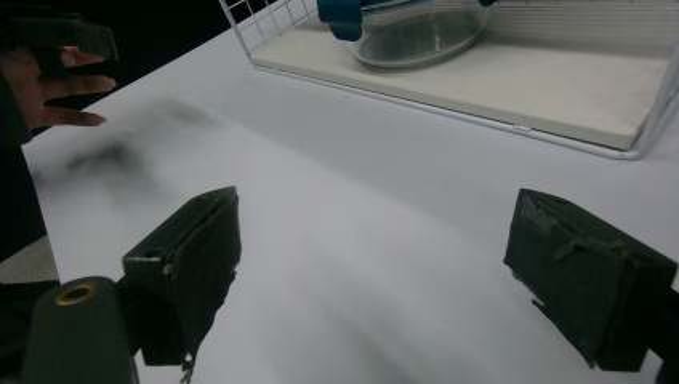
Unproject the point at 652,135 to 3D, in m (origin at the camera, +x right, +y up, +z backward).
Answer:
(0.163, 0.029, -0.179)

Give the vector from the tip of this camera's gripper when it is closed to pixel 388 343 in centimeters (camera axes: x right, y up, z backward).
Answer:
(1.3, -6.0, -4.0)

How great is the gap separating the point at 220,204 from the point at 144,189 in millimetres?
262

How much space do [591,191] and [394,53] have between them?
0.186 metres

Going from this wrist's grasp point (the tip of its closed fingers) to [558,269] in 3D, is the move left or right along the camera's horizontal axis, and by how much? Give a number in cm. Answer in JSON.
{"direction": "right", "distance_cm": 3.9}

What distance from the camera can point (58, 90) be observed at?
0.323 metres

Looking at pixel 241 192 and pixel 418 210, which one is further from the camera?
pixel 241 192

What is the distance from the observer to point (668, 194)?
16.3 cm

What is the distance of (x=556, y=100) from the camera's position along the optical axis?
0.690ft

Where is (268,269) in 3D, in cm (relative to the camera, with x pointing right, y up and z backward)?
(-4.1, -4.5, -20.0)

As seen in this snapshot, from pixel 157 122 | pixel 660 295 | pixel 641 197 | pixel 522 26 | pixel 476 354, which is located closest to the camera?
pixel 660 295

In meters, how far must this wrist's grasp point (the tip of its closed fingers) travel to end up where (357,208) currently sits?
0.102

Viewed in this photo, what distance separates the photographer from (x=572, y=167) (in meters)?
0.190

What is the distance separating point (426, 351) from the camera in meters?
0.145

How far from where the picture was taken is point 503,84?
23.7cm

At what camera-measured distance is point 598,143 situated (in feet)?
0.619

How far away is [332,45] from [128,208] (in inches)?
10.06

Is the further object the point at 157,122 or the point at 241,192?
the point at 157,122

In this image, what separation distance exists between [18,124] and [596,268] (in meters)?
0.409

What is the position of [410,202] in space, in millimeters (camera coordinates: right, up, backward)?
(43, -6, -206)

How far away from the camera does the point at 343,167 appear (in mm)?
247

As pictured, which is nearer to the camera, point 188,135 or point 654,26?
point 654,26

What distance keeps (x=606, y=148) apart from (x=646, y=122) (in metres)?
0.020

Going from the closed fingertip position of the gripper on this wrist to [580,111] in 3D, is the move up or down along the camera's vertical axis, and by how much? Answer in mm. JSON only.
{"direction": "up", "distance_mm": 53}

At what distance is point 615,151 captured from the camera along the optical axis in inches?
7.28

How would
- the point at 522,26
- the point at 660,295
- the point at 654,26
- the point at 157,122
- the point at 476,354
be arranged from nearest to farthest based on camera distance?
the point at 660,295, the point at 476,354, the point at 654,26, the point at 522,26, the point at 157,122

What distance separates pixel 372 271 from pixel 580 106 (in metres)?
0.154
